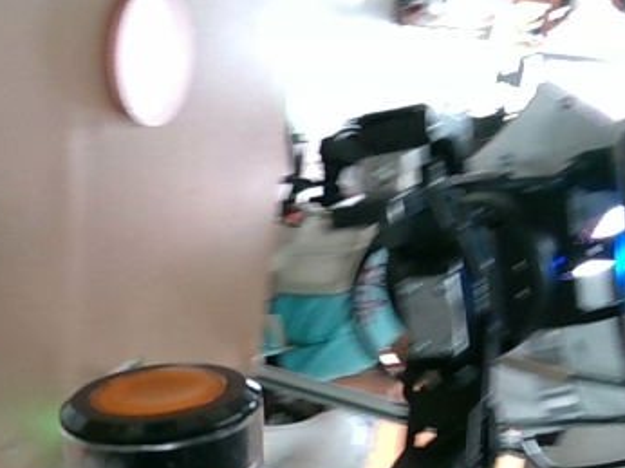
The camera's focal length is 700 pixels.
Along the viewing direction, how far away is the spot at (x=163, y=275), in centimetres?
114.3cm
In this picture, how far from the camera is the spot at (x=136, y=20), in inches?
36.4in
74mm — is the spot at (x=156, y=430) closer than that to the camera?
nope
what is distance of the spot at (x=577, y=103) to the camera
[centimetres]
37.6cm
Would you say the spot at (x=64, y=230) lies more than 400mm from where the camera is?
yep
